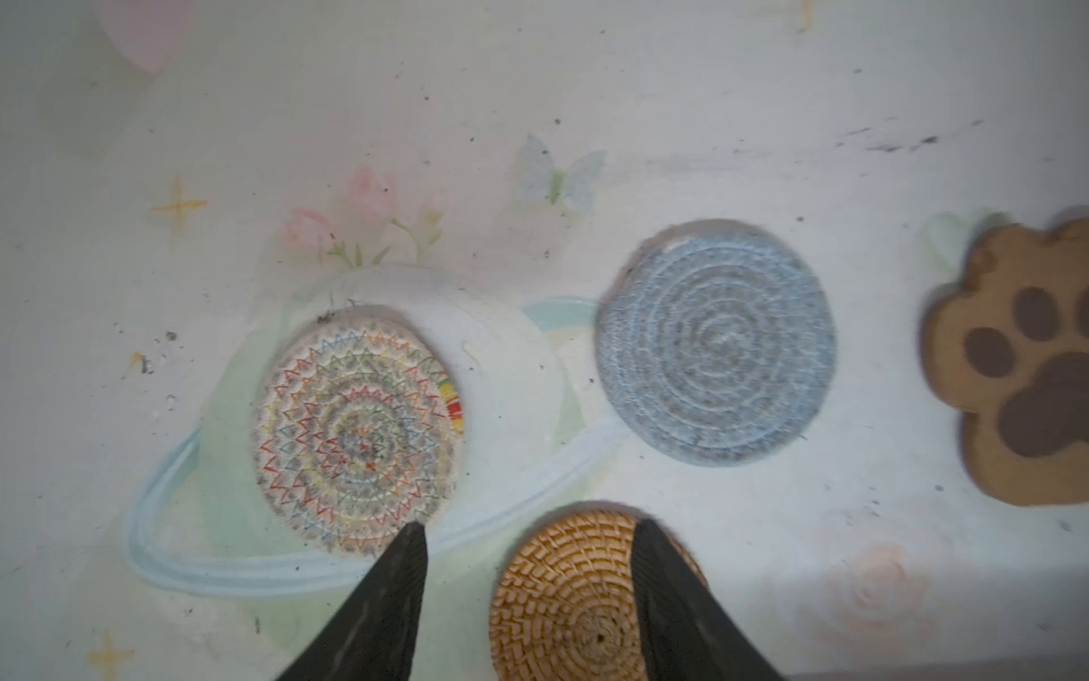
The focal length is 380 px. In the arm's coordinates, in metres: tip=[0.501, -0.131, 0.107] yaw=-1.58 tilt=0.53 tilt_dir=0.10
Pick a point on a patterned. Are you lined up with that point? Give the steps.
Patterned: pixel (353, 430)
Going straight down, the gripper lands at: (539, 451)
Error right in the picture ≈ -0.092 m
Error up in the picture ≈ 0.009 m
Picture right, in the arm's axes = (cos(yaw), sin(yaw)) = (cos(-1.58), sin(-1.58)) = (-0.009, -1.000)
Picture up, in the arm's axes = (-sin(yaw), cos(yaw)) = (1.000, -0.009)
Move = error right * picture right + error up * picture up = -0.092 * (-0.009, -1.000) + 0.009 * (1.000, -0.009) = (0.010, 0.092) m
Goal = tip + move = (0.501, -0.131) + (0.010, 0.092) = (0.511, -0.039) m
Distance to move = sqrt(0.010^2 + 0.092^2) = 0.093 m
Lined up (within 0.02 m)? 0.093 >= 0.02, so no
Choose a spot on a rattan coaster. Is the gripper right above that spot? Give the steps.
Rattan coaster: pixel (566, 595)
Going straight down, the gripper lands at: (539, 451)
Error right in the picture ≈ 0.013 m
Error up in the picture ≈ -0.062 m
Picture right, in the arm's axes = (cos(yaw), sin(yaw)) = (cos(-1.58), sin(-1.58)) = (-0.009, -1.000)
Picture up, in the arm's axes = (-sin(yaw), cos(yaw)) = (1.000, -0.009)
Move = error right * picture right + error up * picture up = 0.013 * (-0.009, -1.000) + (-0.062) * (1.000, -0.009) = (-0.062, -0.012) m
Goal = tip + move = (0.501, -0.131) + (-0.062, -0.012) = (0.439, -0.143) m
Distance to move = sqrt((-0.062)^2 + (-0.012)^2) = 0.063 m
Lined up (within 0.02 m)? 0.063 >= 0.02, so no
